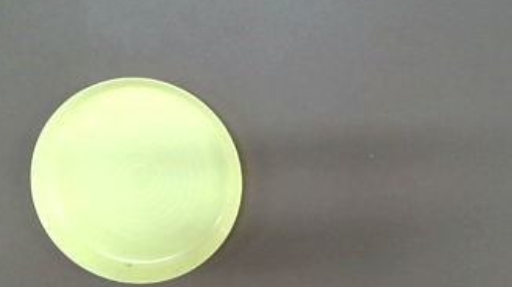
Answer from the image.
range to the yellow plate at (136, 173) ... 21.5 in
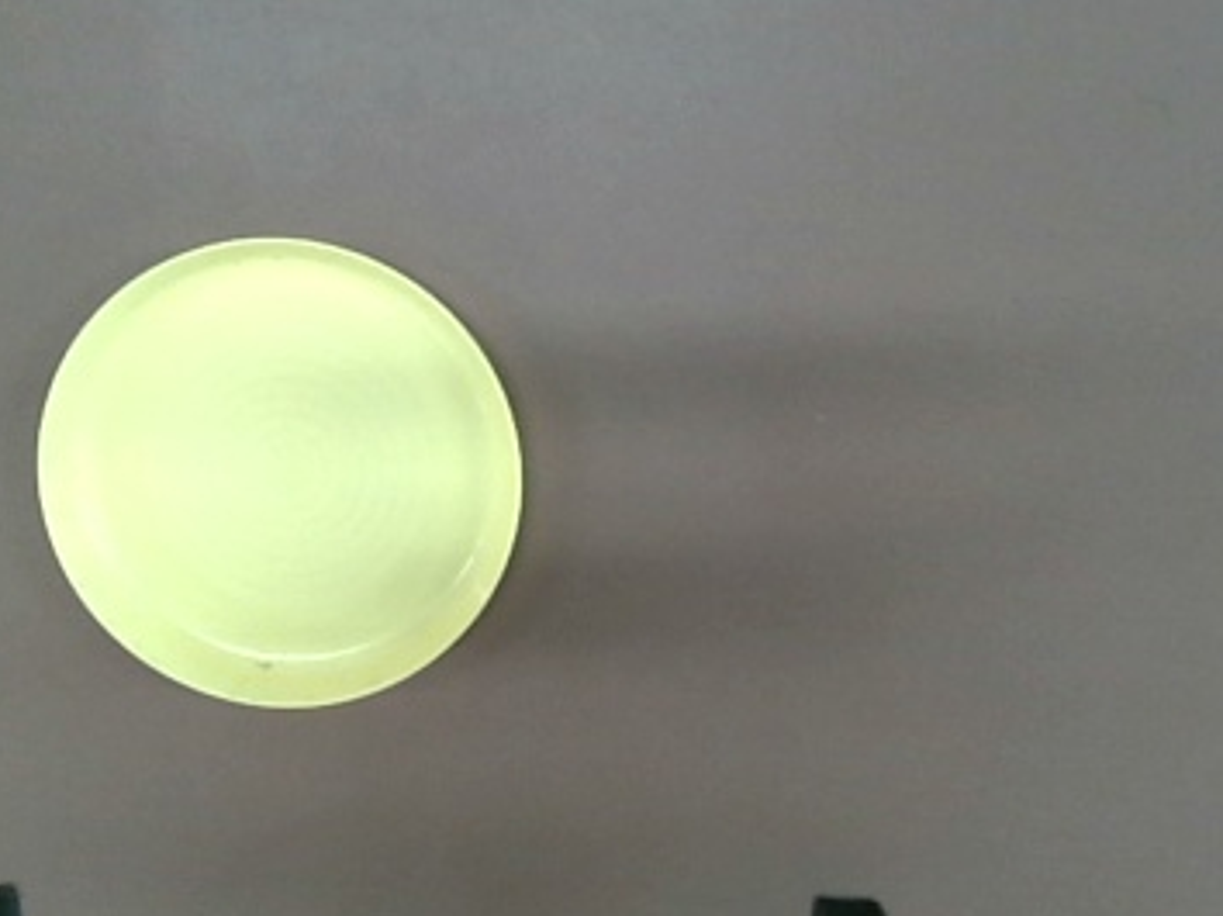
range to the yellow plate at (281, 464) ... 20.8 in
